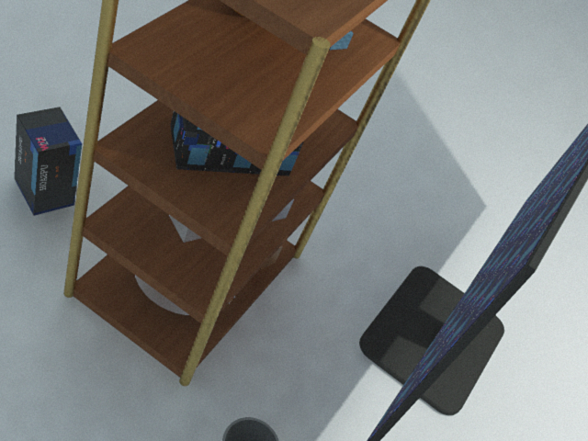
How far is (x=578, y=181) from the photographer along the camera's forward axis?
0.683 m

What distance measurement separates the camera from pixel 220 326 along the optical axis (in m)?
0.993

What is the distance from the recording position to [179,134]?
2.571 ft

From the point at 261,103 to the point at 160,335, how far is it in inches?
15.44

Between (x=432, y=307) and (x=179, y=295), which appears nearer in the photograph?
(x=179, y=295)

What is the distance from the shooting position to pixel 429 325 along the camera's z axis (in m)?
1.117

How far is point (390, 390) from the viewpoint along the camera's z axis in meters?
1.032

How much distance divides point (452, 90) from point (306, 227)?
0.649 metres

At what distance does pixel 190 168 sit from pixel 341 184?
0.520 metres

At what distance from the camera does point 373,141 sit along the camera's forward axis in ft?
4.531

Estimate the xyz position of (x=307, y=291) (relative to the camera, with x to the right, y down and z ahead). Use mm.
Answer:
(20, 106, 1100)

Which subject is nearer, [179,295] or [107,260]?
[179,295]

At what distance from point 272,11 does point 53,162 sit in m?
0.515

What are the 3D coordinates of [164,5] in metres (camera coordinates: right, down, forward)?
(-0.258, -0.429, 1.463)

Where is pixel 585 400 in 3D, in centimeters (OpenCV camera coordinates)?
(43.9, 27.1, 113.0)

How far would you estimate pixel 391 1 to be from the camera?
1.747 metres

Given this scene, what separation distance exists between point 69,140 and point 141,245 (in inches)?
8.13

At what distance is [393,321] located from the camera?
3.614ft

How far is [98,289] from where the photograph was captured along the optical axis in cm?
97.1

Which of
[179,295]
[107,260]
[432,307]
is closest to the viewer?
[179,295]

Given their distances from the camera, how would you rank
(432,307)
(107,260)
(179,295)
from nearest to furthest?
(179,295), (107,260), (432,307)

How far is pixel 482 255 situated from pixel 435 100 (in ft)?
1.331
